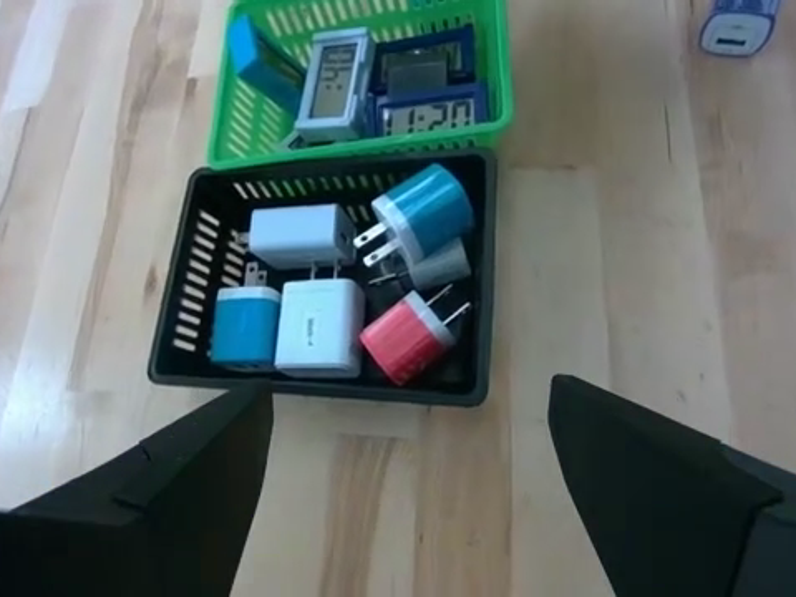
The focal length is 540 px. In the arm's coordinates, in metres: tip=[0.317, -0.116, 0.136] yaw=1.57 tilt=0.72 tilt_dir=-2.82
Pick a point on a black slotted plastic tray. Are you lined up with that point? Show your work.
Black slotted plastic tray: at (188, 284)
Spot straight below the gripper: (475, 445)
Gap right in the image ≈ -0.133 m
Gap up in the image ≈ 0.078 m
Image right, in the arm's axes = (cos(yaw), sin(yaw)) = (cos(1.57), sin(1.57)) = (0.001, 1.000)
Image up, in the arm's axes = (-sin(yaw), cos(yaw)) = (-1.000, 0.001)
Move = gap right × image right + gap up × image up = -0.133 × (0.001, 1.000) + 0.078 × (-1.000, 0.001) = (-0.078, -0.133) m
New position = tip + move = (0.317, -0.116) + (-0.078, -0.133) = (0.239, -0.249) m
Length of the move = √((-0.078)² + (-0.133)²) = 0.154 m
Lined up (within 0.02 m)? 0.154 ≥ 0.02, so no
